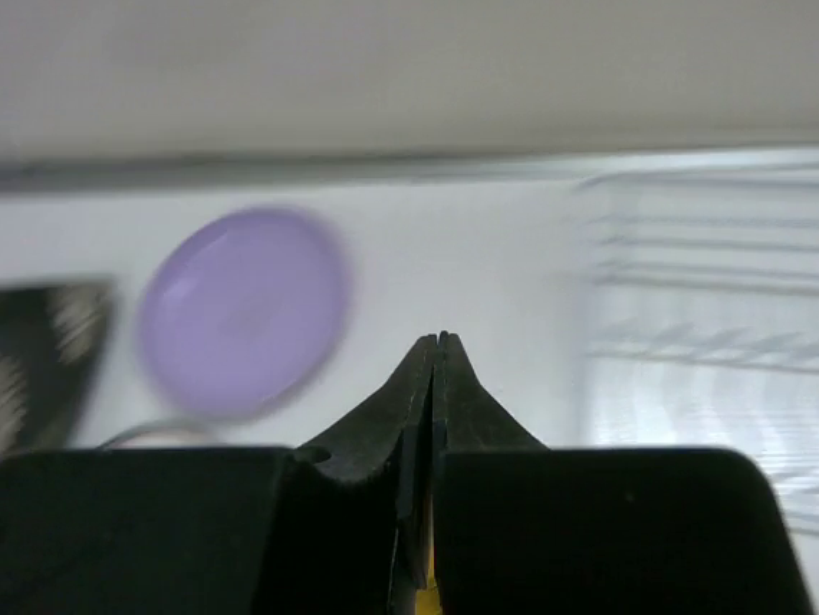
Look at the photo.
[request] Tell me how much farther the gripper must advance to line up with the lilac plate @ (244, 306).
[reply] About 228 millimetres.
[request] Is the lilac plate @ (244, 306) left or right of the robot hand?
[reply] left
